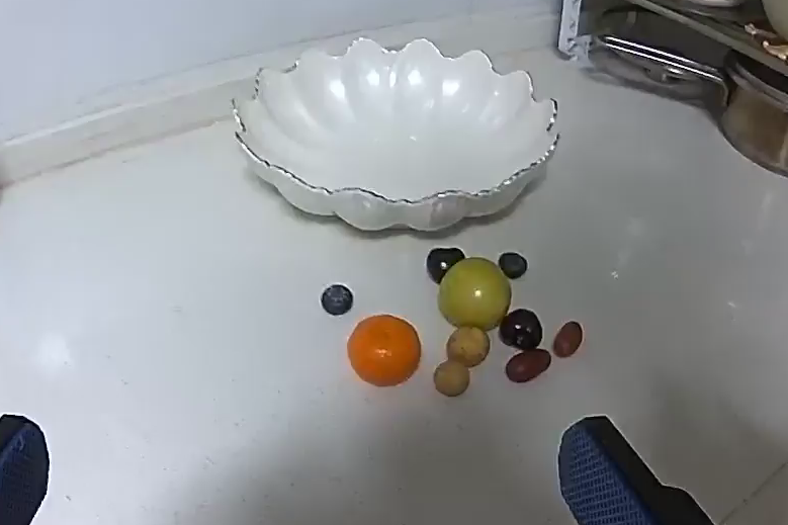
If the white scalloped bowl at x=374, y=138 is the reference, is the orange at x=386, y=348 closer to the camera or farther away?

closer

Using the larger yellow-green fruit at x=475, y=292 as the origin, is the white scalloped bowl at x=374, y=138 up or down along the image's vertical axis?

up

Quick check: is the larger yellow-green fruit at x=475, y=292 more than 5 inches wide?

No.

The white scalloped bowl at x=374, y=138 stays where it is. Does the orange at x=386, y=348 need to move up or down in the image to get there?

up

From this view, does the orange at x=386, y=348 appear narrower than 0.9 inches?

No.

